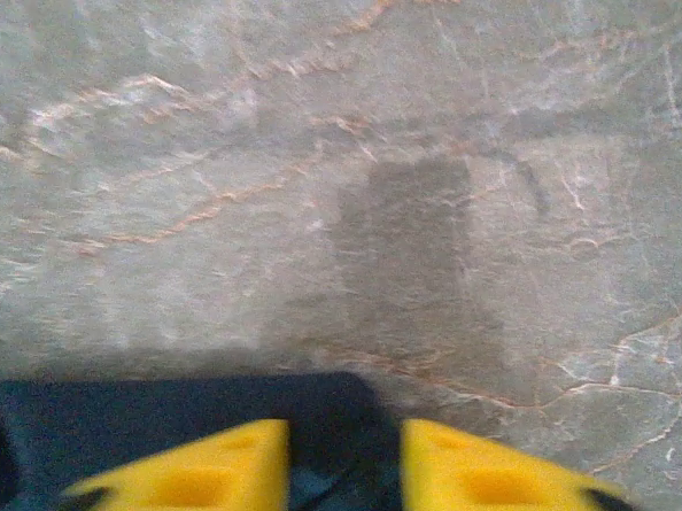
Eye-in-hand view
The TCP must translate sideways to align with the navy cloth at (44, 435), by 2.6 inches left.
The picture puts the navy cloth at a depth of 3.8 inches.
